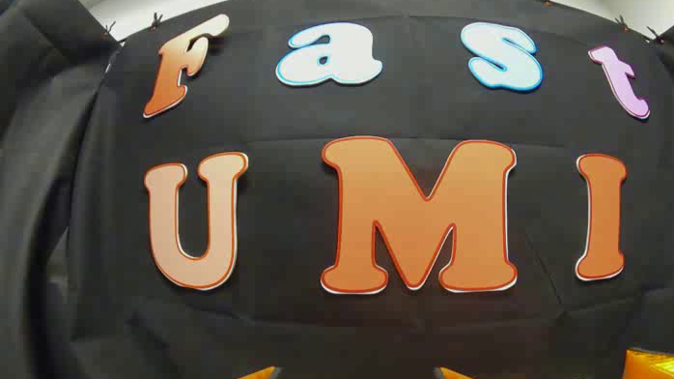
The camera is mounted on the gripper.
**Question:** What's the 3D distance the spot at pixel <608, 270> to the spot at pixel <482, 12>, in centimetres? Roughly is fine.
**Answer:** 76

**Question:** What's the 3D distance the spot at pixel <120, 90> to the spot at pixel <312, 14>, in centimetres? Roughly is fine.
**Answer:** 61

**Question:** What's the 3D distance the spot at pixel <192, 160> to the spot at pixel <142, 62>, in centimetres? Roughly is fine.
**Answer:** 50

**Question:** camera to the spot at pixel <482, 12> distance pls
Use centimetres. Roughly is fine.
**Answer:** 63

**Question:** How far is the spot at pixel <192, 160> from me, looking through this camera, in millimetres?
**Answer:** 623

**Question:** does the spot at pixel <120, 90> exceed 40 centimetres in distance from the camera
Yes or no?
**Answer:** Yes

